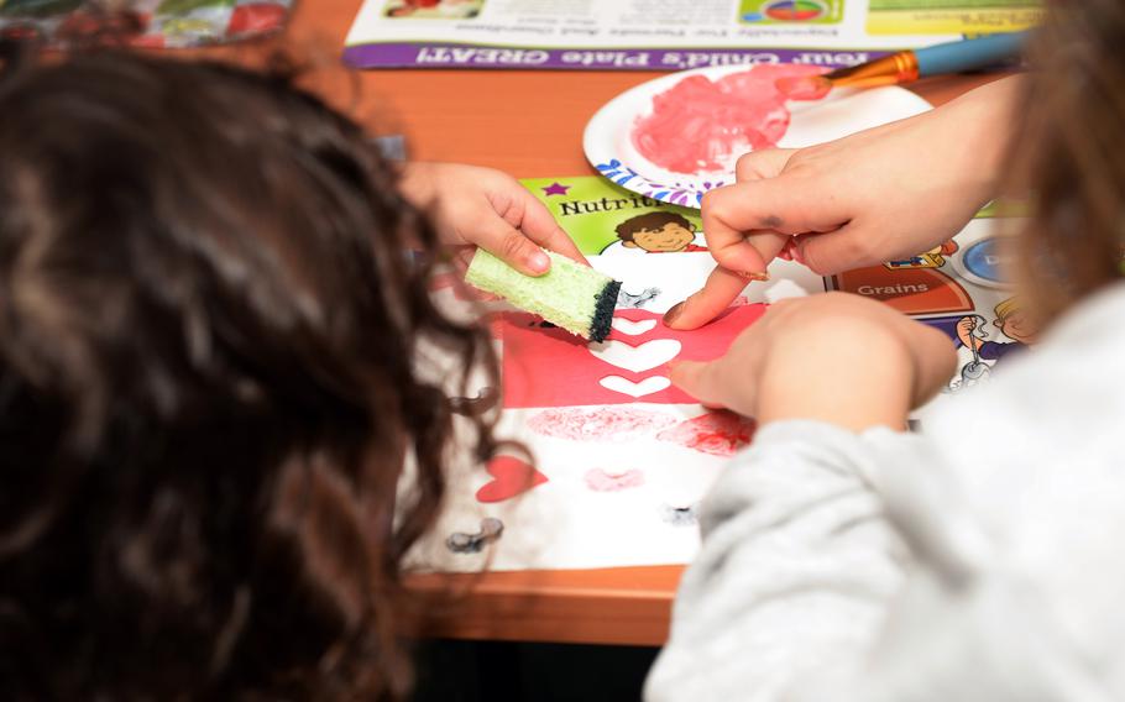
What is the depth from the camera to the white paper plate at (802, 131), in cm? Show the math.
Edge pixels: (582, 148), (931, 105)
Real span parallel to the image plane ≈ 27.6 cm
Span in the image = √((931 - 582)² + (148 - 105)²) = 352 px
Focal length ≈ 1160 px
Distance = focal length · real span / span in the image = 1160 · 27.6 / 352 = 91.0 cm
